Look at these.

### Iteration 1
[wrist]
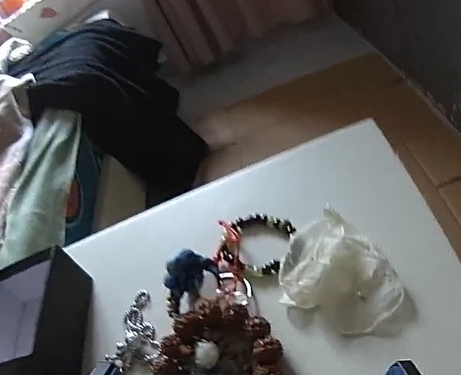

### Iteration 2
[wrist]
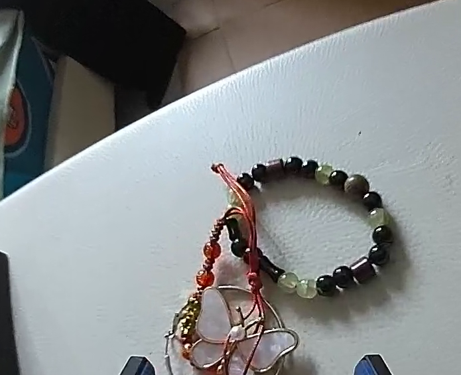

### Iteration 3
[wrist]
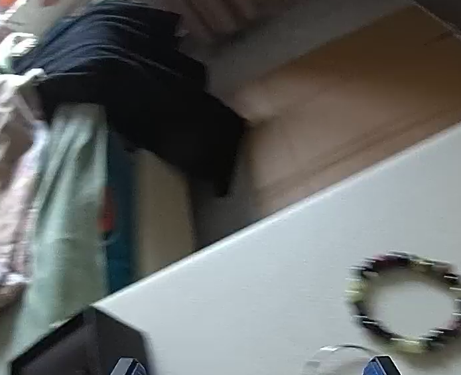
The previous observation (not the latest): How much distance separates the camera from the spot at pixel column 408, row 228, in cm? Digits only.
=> 14
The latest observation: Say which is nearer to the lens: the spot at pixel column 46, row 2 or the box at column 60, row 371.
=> box at column 60, row 371
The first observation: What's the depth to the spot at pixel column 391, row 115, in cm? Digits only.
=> 106
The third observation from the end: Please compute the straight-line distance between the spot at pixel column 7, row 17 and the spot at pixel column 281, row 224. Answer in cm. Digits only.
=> 199
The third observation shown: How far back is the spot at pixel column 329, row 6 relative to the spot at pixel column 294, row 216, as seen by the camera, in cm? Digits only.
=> 107
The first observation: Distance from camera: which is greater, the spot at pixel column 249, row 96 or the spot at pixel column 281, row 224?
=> spot at pixel column 249, row 96
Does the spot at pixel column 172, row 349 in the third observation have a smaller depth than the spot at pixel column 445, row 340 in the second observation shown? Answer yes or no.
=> No.
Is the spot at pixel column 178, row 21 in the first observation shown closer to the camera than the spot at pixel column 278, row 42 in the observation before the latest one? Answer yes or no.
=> No.
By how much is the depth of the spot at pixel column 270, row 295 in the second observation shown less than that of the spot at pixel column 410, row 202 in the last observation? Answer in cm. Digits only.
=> 8
